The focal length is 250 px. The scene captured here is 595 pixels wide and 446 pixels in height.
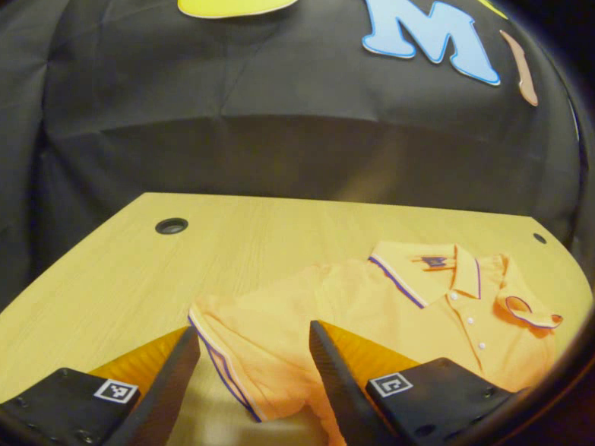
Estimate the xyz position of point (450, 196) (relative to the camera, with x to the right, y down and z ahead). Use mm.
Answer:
(369, -66, 489)

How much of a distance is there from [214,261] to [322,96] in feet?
1.233

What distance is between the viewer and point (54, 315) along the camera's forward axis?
0.432 ft

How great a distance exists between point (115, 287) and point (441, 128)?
2.047ft

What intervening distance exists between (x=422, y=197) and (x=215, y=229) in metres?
0.437

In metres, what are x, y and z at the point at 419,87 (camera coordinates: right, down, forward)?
(0.266, -0.300, 0.376)

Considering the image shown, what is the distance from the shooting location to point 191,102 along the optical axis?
40.1cm

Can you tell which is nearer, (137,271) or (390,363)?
(390,363)

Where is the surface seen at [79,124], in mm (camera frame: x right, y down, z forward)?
(-561, -306, 395)

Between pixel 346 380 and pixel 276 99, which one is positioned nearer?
pixel 346 380

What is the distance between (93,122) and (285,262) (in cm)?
60.7

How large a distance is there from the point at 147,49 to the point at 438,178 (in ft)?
2.377

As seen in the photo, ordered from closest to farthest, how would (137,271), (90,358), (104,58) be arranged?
(90,358) < (137,271) < (104,58)

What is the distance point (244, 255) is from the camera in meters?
0.294

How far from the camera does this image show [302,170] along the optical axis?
1.552ft

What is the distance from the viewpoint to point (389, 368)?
0.282ft

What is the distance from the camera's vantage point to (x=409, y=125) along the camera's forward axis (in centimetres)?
41.7

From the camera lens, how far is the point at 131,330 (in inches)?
6.09

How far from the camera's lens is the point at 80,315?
146mm

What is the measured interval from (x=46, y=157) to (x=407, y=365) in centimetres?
96.7

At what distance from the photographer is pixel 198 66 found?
0.365 m

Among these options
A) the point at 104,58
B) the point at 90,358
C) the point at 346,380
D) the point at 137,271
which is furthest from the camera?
the point at 104,58

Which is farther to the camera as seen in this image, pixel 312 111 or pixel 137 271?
pixel 312 111
